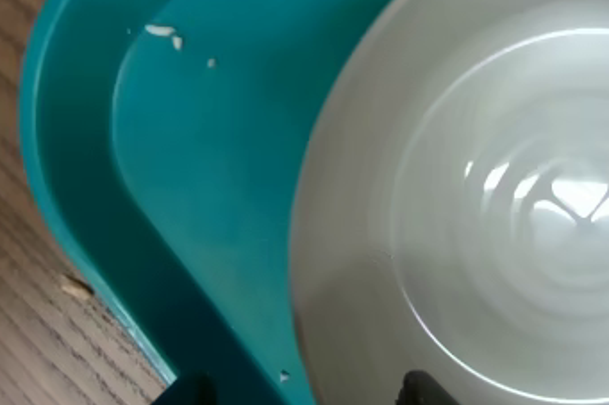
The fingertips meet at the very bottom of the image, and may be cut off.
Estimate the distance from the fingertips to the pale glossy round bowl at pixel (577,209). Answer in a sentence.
The pale glossy round bowl at pixel (577,209) lies roughly 77 mm from the fingertips.
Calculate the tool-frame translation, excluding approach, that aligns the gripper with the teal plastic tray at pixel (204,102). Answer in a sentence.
The sideways and vertical offset from the gripper's axis to the teal plastic tray at pixel (204,102) is 24 mm left and 32 mm up.
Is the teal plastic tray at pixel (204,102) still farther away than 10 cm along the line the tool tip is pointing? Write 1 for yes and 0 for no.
0
